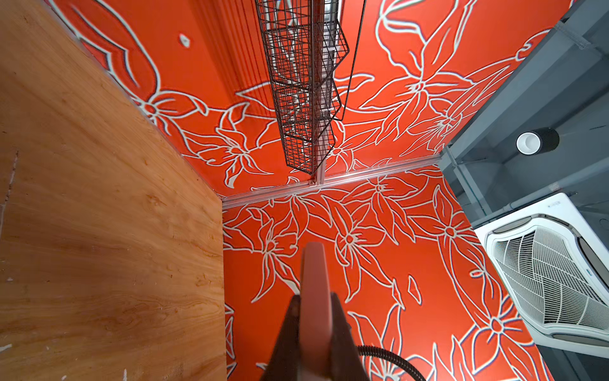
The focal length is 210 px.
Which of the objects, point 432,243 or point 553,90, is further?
point 553,90

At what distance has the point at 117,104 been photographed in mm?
364

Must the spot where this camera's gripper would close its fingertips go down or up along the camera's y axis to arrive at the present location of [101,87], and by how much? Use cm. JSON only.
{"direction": "up", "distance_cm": 19.1}

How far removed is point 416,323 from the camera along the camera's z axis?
695 mm

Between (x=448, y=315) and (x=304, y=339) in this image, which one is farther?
(x=448, y=315)

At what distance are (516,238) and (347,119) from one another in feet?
6.752

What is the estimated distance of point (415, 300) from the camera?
28.47 inches

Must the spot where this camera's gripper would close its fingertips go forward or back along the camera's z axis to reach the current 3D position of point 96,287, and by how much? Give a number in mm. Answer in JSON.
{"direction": "forward", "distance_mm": 179}

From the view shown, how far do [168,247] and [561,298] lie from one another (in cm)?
244.2

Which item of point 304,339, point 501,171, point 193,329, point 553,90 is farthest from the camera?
point 501,171

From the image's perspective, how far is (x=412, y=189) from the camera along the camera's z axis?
899 mm

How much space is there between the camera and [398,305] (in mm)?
718

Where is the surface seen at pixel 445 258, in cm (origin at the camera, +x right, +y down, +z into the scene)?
(49.6, 25.5, 77.7)

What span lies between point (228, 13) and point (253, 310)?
0.762m

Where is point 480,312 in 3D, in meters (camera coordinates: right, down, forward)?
(0.561, 0.399, 0.703)

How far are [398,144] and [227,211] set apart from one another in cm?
71.3

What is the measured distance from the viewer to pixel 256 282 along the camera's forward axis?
75.8cm

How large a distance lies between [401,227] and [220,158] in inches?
27.29

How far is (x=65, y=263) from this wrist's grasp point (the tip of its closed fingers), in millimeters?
317

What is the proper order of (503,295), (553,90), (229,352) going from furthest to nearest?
(553,90) → (503,295) → (229,352)

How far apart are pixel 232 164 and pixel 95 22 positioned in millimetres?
409

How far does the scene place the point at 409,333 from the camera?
0.684 metres

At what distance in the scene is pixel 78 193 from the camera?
10.68 inches

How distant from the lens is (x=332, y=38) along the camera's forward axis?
38.2 centimetres

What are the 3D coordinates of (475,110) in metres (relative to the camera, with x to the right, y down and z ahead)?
(0.554, -0.228, 0.713)

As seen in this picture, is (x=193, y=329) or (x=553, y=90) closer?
(x=193, y=329)

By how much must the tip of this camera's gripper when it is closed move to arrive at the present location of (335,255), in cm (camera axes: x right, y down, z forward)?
(9.6, 20.0, 69.7)
